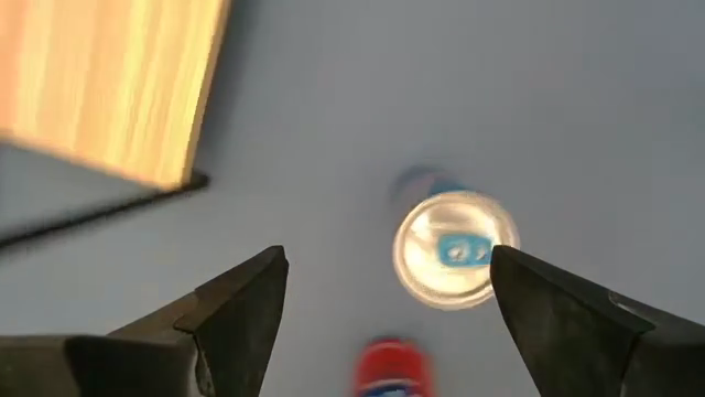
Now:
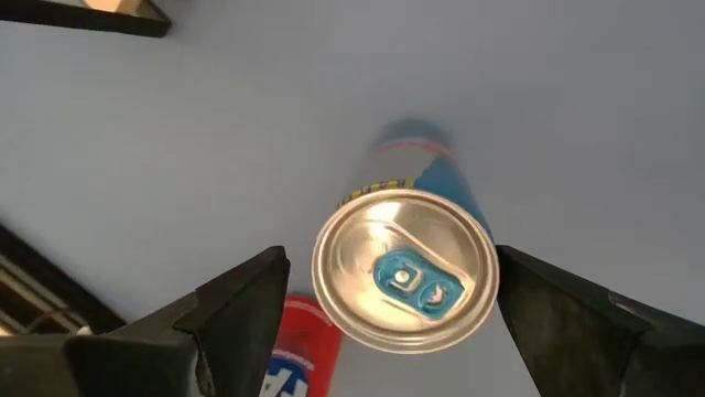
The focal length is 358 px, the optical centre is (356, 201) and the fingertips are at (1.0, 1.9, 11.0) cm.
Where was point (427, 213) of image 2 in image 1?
[446, 209]
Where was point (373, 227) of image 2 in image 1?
[421, 234]
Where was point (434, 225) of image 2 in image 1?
[455, 213]
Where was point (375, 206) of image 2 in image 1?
[414, 222]
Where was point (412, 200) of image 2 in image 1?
[433, 206]
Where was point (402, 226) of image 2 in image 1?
[437, 222]
